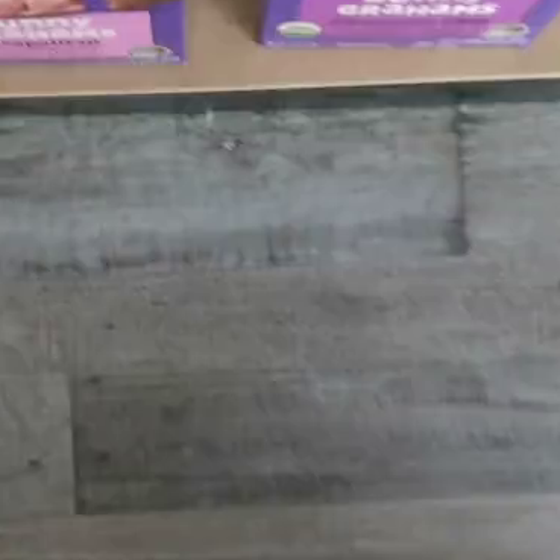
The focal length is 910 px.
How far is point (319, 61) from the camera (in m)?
0.477
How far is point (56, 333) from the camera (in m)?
0.550
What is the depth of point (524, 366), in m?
0.540
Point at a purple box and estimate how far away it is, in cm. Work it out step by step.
Location: (311, 14)
Opposite edges: (266, 14), (557, 14)
Apparent size = 557 - 266 = 291 px
Actual size ≈ 13.6 cm
Depth = focal length × actual size / apparent size = 910 × 13.6 / 291 = 42.5 cm
